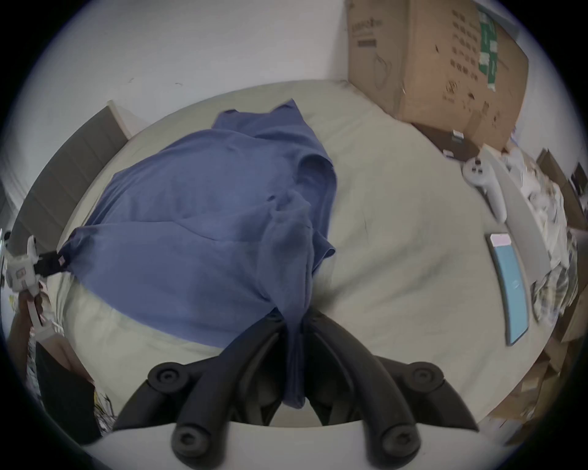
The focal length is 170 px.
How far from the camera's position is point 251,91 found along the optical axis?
1.514ft

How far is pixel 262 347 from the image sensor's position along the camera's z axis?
66mm

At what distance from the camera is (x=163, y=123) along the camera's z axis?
522 mm

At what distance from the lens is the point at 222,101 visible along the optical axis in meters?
0.46

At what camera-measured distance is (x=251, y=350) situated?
0.205ft

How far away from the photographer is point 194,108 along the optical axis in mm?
511

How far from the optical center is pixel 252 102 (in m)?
0.37
